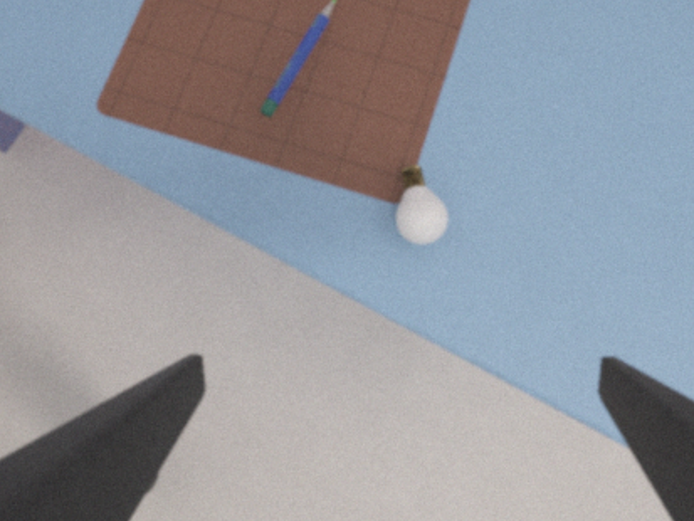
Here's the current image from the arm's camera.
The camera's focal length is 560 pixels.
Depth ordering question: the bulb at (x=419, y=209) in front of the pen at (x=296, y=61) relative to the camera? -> yes
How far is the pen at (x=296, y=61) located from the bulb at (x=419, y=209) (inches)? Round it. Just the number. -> 6
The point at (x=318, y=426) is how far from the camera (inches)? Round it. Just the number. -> 42
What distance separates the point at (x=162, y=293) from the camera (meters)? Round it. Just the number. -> 1.13
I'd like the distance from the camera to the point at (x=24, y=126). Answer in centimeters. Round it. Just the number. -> 122
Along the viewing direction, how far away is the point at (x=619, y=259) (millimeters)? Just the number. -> 417
